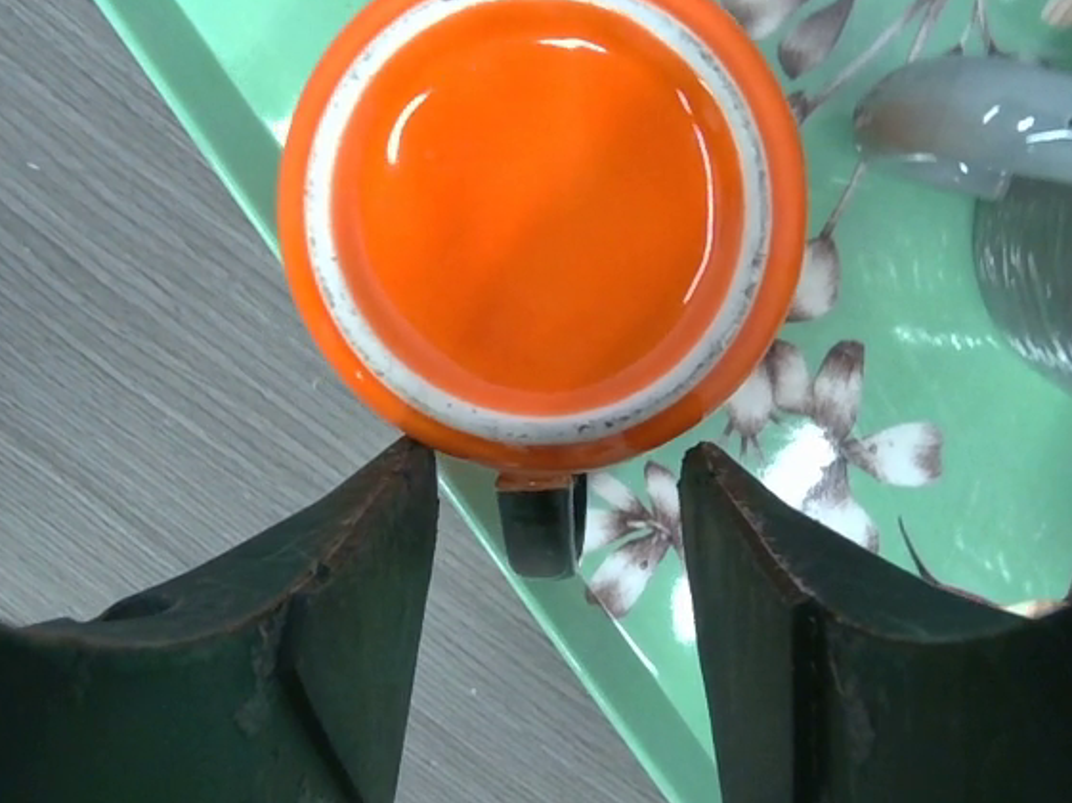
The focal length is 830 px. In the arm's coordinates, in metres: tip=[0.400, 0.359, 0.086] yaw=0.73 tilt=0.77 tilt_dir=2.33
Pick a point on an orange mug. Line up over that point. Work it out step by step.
Orange mug: pixel (545, 194)
Spot straight below the gripper: (556, 456)
Offset right in the picture ≈ -0.002 m
Offset up in the picture ≈ 0.046 m
Picture right, in the arm's axes = (cos(yaw), sin(yaw)) = (cos(0.73), sin(0.73)) = (0.745, 0.667)
Picture up, in the arm's axes = (-sin(yaw), cos(yaw)) = (-0.667, 0.745)
Move = offset right × picture right + offset up × picture up = -0.002 × (0.745, 0.667) + 0.046 × (-0.667, 0.745) = (-0.032, 0.033) m
Target = tip + move = (0.400, 0.359) + (-0.032, 0.033) = (0.368, 0.392) m
Length of the move = √((-0.032)² + 0.033²) = 0.046 m
Lined up to begin with (within 0.02 m)? 0.046 ≥ 0.02, so no
